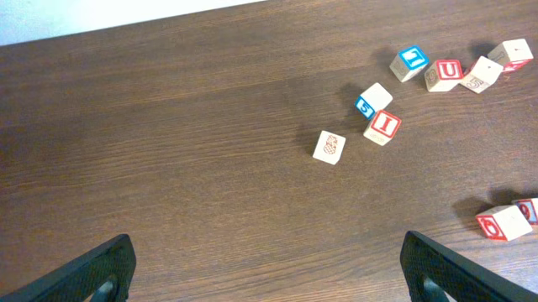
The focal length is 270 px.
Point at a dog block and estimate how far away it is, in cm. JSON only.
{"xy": [510, 54], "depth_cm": 35.9}
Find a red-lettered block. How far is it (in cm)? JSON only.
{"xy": [525, 202], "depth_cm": 31.5}
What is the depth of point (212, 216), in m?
0.348
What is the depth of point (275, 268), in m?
0.327
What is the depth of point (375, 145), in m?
0.364
